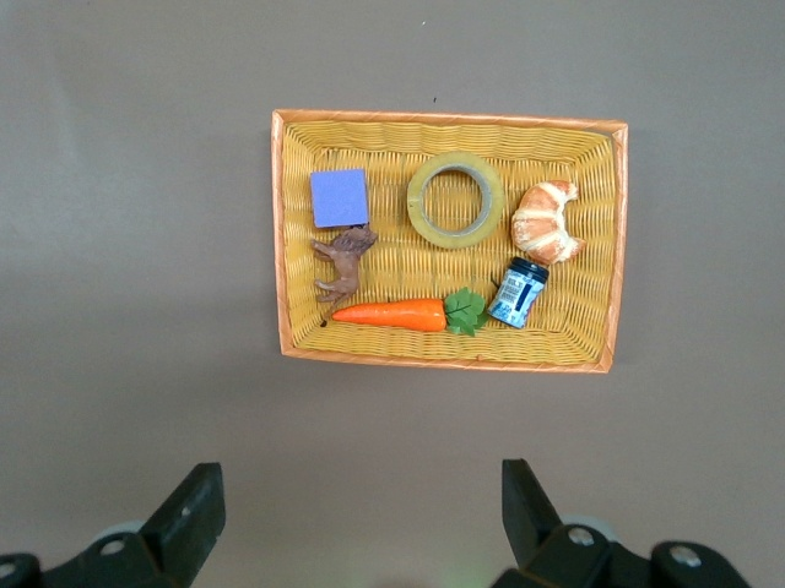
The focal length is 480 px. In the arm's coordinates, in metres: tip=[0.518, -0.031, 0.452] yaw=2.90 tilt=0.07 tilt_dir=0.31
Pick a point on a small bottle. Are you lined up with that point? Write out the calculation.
Small bottle: at (524, 281)
Going straight down, the gripper lands at: (404, 288)
Offset right in the picture ≈ 0.143 m
Offset up in the picture ≈ 0.014 m
Picture right, in the arm's axes = (cos(yaw), sin(yaw)) = (cos(2.90), sin(2.90)) = (-0.971, 0.239)
Picture up, in the arm's axes = (-sin(yaw), cos(yaw)) = (-0.239, -0.971)
Move = offset right × picture right + offset up × picture up = 0.143 × (-0.971, 0.239) + 0.014 × (-0.239, -0.971) = (-0.142, 0.021) m
Goal = tip + move = (0.518, -0.031) + (-0.142, 0.021) = (0.376, -0.010) m
Length of the move = √((-0.142)² + 0.021²) = 0.144 m
Lined up (within 0.02 m)? 0.144 ≥ 0.02, so no
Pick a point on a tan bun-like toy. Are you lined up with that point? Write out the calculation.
Tan bun-like toy: at (541, 233)
Going straight down, the gripper lands at: (404, 288)
Offset right in the picture ≈ 0.160 m
Offset up in the picture ≈ 0.069 m
Picture right, in the arm's axes = (cos(yaw), sin(yaw)) = (cos(2.90), sin(2.90)) = (-0.971, 0.239)
Picture up, in the arm's axes = (-sin(yaw), cos(yaw)) = (-0.239, -0.971)
Move = offset right × picture right + offset up × picture up = 0.160 × (-0.971, 0.239) + 0.069 × (-0.239, -0.971) = (-0.172, -0.029) m
Goal = tip + move = (0.518, -0.031) + (-0.172, -0.029) = (0.346, -0.060) m
Length of the move = √((-0.172)² + (-0.029)²) = 0.174 m
Lined up (within 0.02 m)? 0.174 ≥ 0.02, so no
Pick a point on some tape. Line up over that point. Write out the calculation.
Tape: at (464, 162)
Going straight down, the gripper lands at: (404, 288)
Offset right in the picture ≈ 0.071 m
Offset up in the picture ≈ 0.150 m
Picture right, in the arm's axes = (cos(yaw), sin(yaw)) = (cos(2.90), sin(2.90)) = (-0.971, 0.239)
Picture up, in the arm's axes = (-sin(yaw), cos(yaw)) = (-0.239, -0.971)
Move = offset right × picture right + offset up × picture up = 0.071 × (-0.971, 0.239) + 0.150 × (-0.239, -0.971) = (-0.105, -0.129) m
Goal = tip + move = (0.518, -0.031) + (-0.105, -0.129) = (0.413, -0.160) m
Length of the move = √((-0.105)² + (-0.129)²) = 0.166 m
Lined up before the move (within 0.02 m)? 0.166 ≥ 0.02, so no
